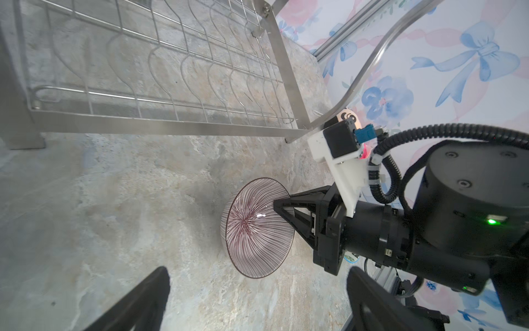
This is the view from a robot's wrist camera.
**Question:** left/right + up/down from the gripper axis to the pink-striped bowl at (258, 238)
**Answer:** Left 0.001 meters, down 0.115 meters

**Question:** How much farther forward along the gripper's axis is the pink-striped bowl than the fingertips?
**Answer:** Approximately 0.137 meters

